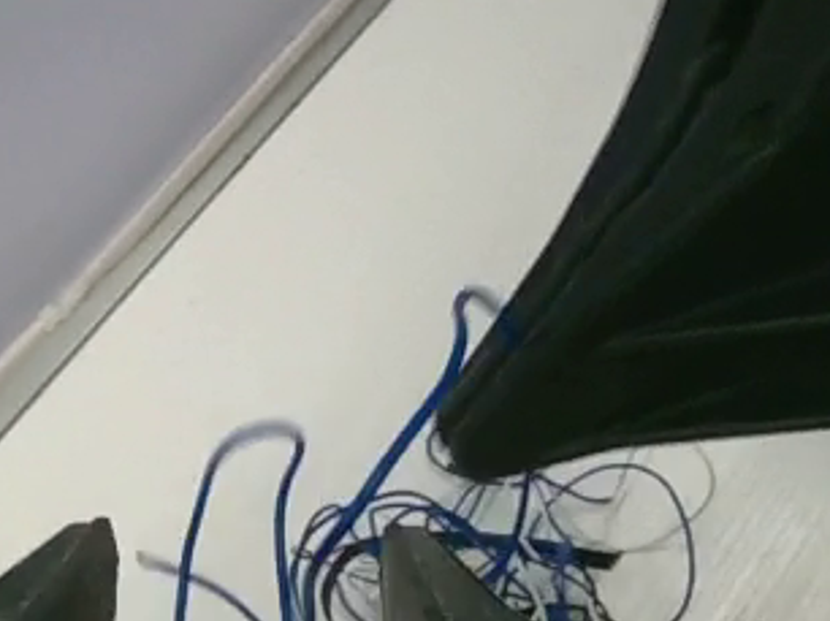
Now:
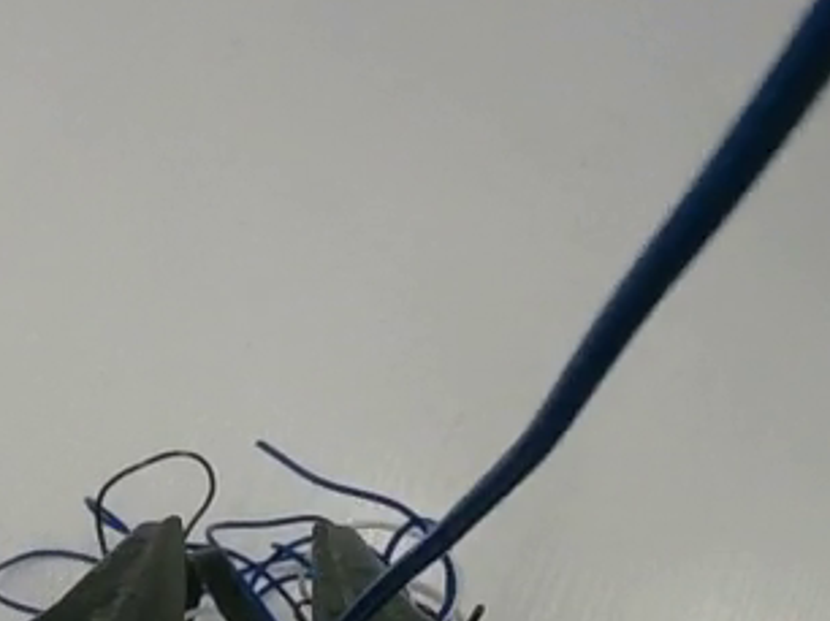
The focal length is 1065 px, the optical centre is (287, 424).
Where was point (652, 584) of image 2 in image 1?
out of view
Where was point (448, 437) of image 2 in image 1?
hidden
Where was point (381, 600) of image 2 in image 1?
on the gripper
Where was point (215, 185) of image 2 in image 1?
[552, 169]
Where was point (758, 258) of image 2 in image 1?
out of view
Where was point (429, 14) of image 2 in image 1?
hidden
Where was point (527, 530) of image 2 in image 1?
hidden
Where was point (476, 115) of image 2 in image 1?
hidden
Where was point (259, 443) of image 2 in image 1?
hidden
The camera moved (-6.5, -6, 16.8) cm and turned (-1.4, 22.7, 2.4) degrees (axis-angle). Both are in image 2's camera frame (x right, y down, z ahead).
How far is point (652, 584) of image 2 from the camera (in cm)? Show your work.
Same point in image 1: out of view, so can't triangulate
Depth by eye ≈ 33.6 cm
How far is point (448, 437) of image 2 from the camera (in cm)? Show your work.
Same point in image 1: hidden, so can't triangulate
Depth by eye ≈ 35.4 cm
